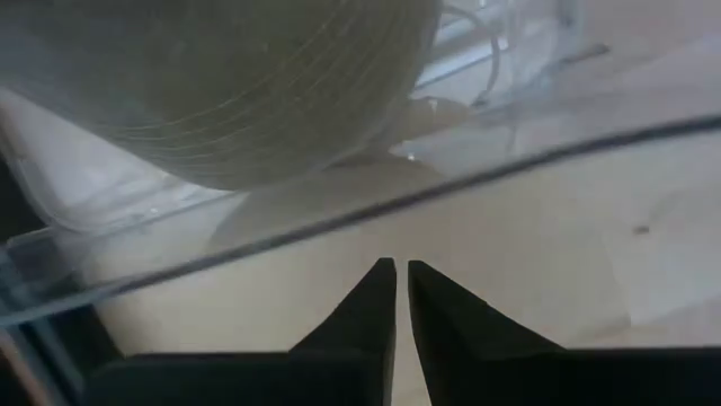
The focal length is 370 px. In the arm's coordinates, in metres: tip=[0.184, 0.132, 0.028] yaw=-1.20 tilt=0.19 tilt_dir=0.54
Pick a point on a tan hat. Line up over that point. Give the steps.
Tan hat: pixel (227, 91)
Where the gripper would land: (393, 248)
Offset right in the image ≈ -0.050 m
Offset up in the image ≈ 0.054 m
Image right, in the arm's axes = (cos(yaw), sin(yaw)) = (cos(-1.20), sin(-1.20)) = (0.362, -0.932)
Image up, in the arm's axes = (-sin(yaw), cos(yaw)) = (0.932, 0.362)
Move = offset right × image right + offset up × image up = -0.050 × (0.362, -0.932) + 0.054 × (0.932, 0.362) = (0.032, 0.066) m
New position = tip + move = (0.184, 0.132) + (0.032, 0.066) = (0.216, 0.198) m
Distance to move = √(0.032² + 0.066²) = 0.073 m
Already lined up (within 0.02 m)? 0.073 ≥ 0.02, so no
